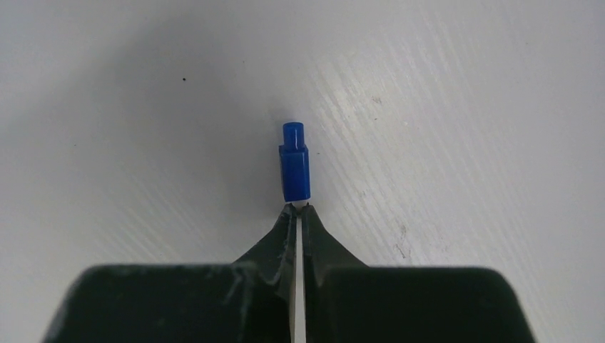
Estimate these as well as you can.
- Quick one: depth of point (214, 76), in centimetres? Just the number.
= 13.3
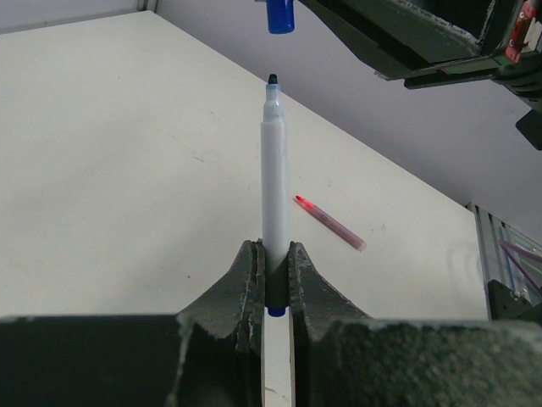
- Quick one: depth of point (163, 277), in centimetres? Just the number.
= 31.2
